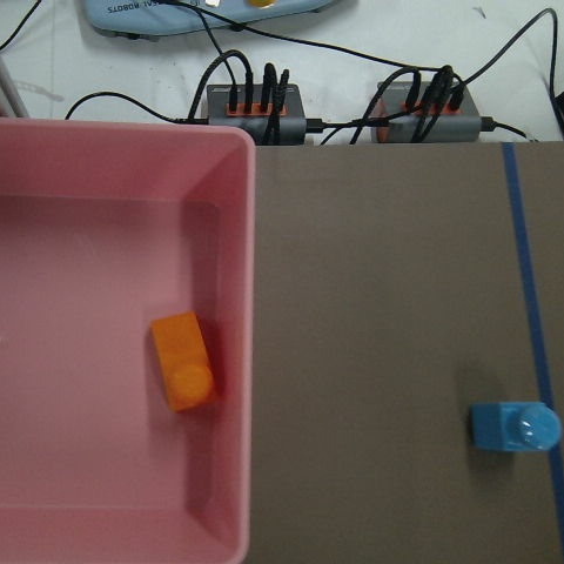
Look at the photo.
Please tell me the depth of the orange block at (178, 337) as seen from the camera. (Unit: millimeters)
362 millimeters
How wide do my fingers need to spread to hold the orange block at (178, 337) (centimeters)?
3.0 centimeters
